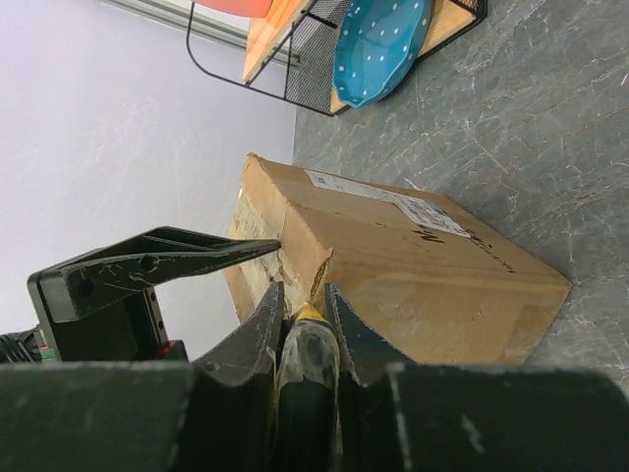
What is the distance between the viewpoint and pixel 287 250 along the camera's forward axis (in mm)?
225

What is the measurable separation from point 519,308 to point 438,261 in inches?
3.46

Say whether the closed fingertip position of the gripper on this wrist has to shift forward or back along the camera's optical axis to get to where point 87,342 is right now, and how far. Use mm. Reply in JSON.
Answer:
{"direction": "forward", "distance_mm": 27}

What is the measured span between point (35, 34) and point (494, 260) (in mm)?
814

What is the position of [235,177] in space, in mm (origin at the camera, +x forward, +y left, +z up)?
(809, 163, 125)

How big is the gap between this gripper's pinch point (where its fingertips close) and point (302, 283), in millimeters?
54

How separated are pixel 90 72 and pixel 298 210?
683 millimetres

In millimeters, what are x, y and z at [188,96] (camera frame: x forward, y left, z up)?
(777, 253, 284)

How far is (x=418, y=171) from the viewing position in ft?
1.483

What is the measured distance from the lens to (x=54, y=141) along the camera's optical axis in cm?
66.4

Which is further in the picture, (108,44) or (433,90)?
(108,44)

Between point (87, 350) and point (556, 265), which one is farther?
point (556, 265)

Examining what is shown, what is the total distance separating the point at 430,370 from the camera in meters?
0.034

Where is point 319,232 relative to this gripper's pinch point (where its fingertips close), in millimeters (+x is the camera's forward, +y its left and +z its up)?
(56, -6, 23)

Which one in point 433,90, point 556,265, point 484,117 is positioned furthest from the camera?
point 433,90

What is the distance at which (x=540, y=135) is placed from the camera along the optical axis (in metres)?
0.322

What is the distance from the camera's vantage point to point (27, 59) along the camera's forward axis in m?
0.654

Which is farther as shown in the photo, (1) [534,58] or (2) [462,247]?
(1) [534,58]

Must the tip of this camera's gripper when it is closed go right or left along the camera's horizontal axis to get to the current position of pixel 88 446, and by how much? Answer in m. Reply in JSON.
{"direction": "left", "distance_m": 0.016}

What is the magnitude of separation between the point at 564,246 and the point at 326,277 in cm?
21.5

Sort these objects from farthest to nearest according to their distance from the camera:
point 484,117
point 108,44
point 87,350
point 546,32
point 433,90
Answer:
point 108,44 > point 433,90 > point 484,117 > point 546,32 > point 87,350

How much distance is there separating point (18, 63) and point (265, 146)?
1.493ft

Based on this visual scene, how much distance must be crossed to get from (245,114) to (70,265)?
72.1cm

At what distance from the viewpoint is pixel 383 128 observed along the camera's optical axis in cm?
52.2

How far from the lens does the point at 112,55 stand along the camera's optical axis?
28.23 inches

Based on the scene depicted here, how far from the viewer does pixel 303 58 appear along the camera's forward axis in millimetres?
809

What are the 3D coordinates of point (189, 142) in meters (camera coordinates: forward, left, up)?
(0.771, 0.248, 0.191)
